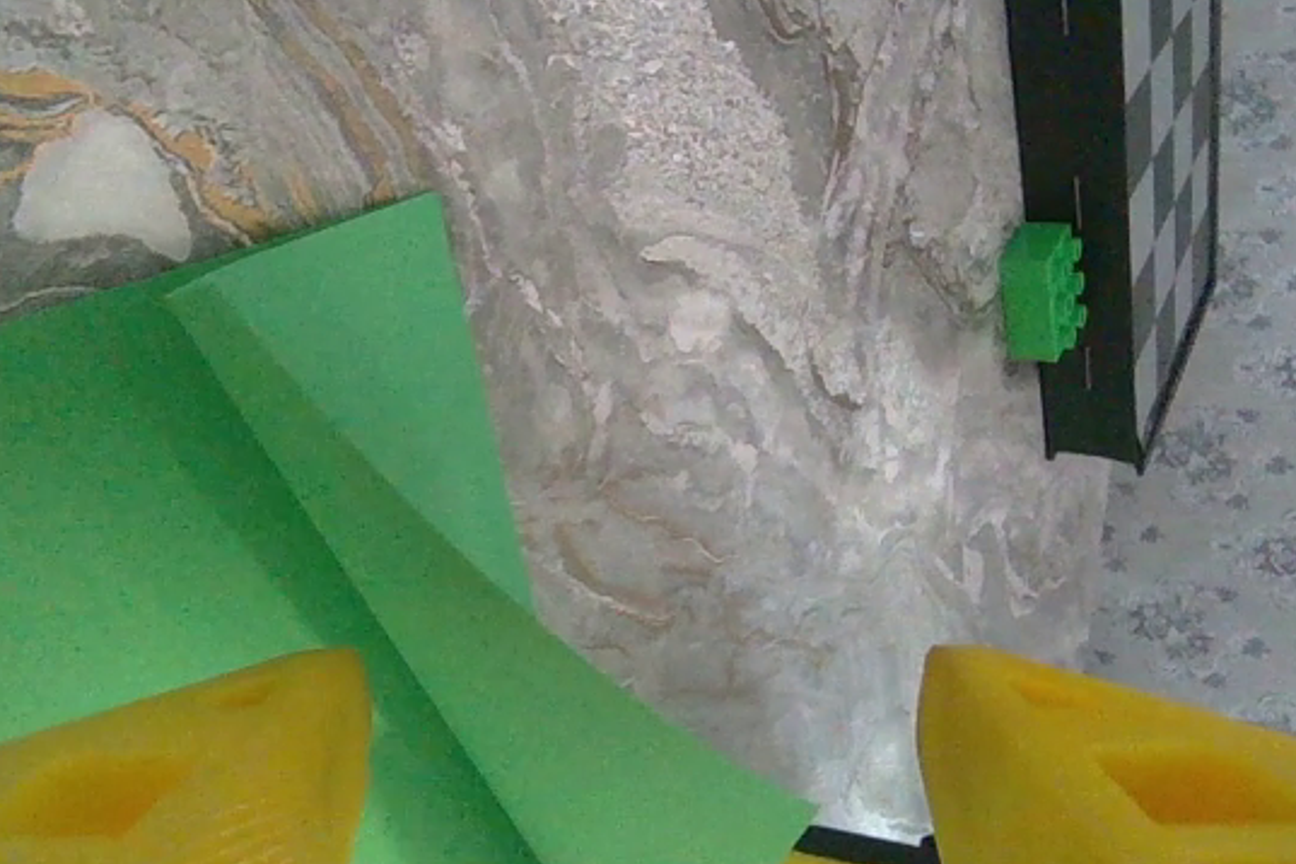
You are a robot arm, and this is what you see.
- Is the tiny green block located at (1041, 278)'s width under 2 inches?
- yes
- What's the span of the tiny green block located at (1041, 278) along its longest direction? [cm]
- It's 5.6 centimetres long.
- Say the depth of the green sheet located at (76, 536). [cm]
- About 11.9 centimetres from the camera.
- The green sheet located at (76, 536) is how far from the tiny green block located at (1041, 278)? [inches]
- Estimated: 13.7 inches.
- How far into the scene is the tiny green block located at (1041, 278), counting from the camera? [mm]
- 372 millimetres, roughly.
